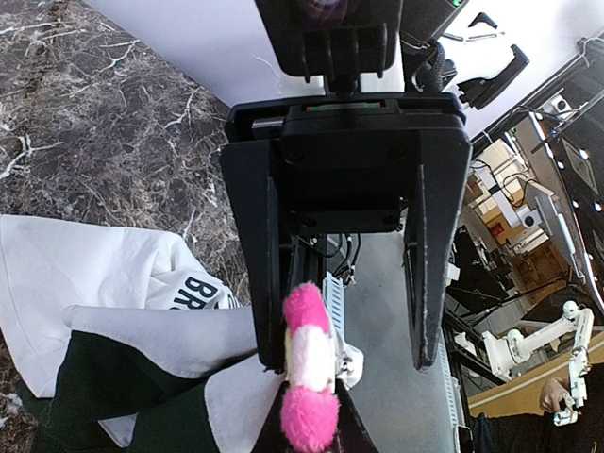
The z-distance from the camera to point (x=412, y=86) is 204 millimetres.
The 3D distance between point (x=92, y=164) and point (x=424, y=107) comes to 362 millimetres.
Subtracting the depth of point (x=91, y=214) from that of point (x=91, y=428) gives -130 millimetres.
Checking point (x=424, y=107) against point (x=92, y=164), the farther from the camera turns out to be point (x=92, y=164).
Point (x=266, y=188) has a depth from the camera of 110 millimetres.
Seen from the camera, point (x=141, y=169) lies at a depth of 381 millimetres.
